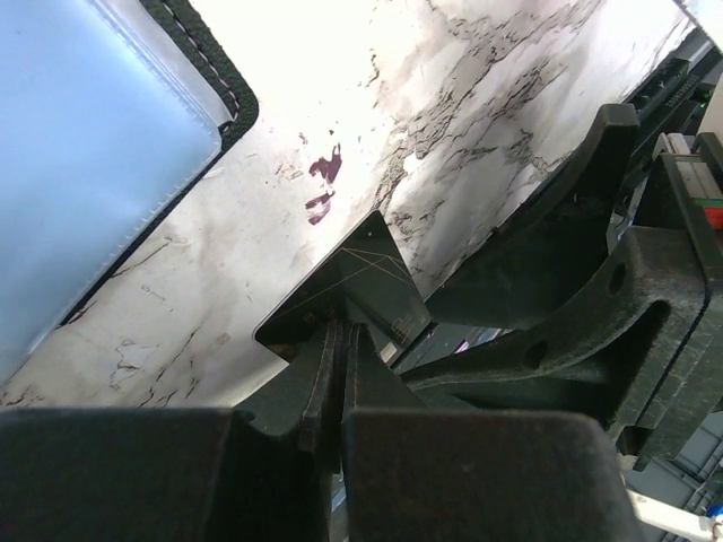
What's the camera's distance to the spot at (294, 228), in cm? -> approx. 11.8 cm
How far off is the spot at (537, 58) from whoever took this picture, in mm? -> approx. 154 mm
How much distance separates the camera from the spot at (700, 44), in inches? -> approx. 10.6 in
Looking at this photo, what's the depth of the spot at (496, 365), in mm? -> approx. 136 mm
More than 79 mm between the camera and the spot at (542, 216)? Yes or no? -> yes
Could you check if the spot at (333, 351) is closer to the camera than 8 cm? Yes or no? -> no
